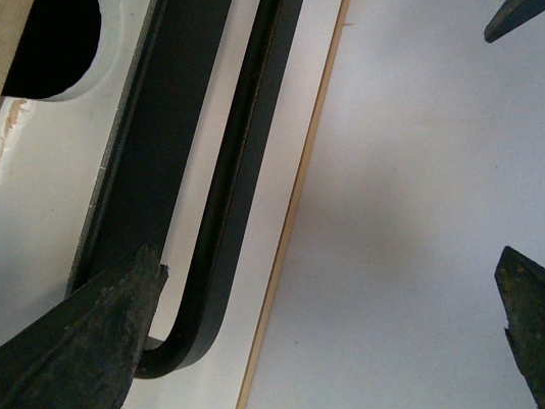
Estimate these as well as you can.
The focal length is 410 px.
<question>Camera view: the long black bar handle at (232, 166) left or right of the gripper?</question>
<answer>Left.</answer>
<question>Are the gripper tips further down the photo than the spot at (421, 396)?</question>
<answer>No.</answer>
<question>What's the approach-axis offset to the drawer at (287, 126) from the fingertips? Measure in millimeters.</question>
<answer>147 mm.</answer>
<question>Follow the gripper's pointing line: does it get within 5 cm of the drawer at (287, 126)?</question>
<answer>Yes.</answer>
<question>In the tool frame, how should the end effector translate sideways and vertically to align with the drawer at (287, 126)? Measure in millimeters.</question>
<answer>Left 7 mm, down 22 mm.</answer>
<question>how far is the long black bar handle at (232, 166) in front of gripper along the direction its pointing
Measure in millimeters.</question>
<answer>16 mm.</answer>
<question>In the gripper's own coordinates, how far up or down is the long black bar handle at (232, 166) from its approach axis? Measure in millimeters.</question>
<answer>Up 20 mm.</answer>
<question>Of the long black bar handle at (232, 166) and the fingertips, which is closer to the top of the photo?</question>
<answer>The long black bar handle at (232, 166).</answer>
